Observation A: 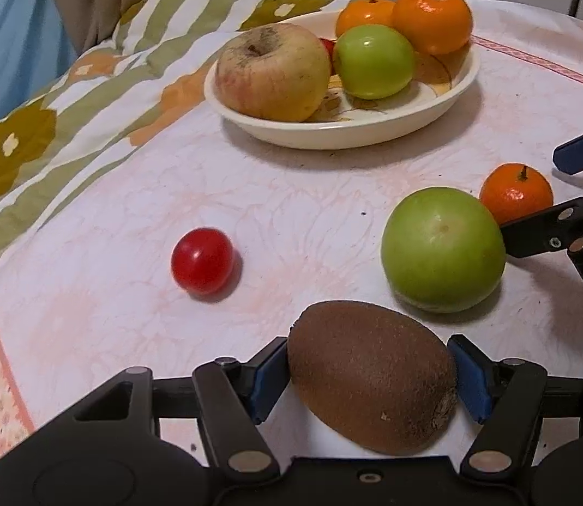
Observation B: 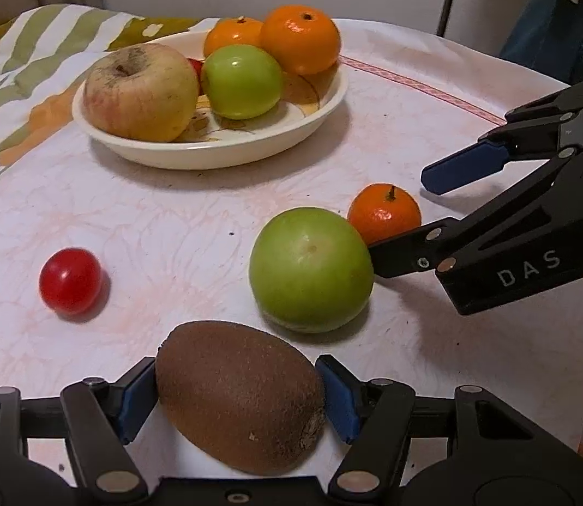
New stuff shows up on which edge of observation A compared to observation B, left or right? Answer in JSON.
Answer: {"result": "left"}
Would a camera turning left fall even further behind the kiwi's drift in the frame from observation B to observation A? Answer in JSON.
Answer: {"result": "yes"}
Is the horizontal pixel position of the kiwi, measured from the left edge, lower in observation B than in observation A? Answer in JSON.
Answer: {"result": "yes"}
